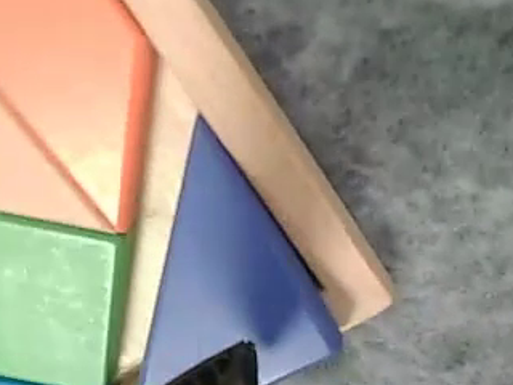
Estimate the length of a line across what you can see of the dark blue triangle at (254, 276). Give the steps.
Physical size: about 3.0 cm
Endpoints: (165, 257), (322, 292)
Size in the image = sqrt((322 - 165)^2 + (292 - 257)^2) = 161 px
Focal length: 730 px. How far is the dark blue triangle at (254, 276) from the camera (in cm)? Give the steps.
Distance = focal length * physical size / size in the image = 730 * 3.0 / 161 = 13.6 cm
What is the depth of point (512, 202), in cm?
13.7
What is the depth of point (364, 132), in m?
0.13
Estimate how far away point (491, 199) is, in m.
0.14
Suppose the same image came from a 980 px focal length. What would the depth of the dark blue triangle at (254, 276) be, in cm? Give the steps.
Distance = focal length * physical size / size in the image = 980 * 3.0 / 161 = 18.3 cm
